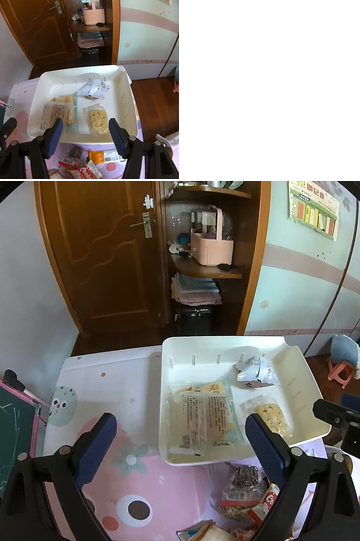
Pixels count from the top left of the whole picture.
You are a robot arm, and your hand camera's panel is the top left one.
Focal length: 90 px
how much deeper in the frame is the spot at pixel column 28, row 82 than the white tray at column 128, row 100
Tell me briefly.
The spot at pixel column 28, row 82 is 18.5cm farther back.
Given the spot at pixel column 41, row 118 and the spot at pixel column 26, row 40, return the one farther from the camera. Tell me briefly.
The farther one is the spot at pixel column 26, row 40.
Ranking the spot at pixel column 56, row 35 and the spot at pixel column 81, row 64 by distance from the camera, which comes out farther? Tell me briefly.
It would be the spot at pixel column 81, row 64.
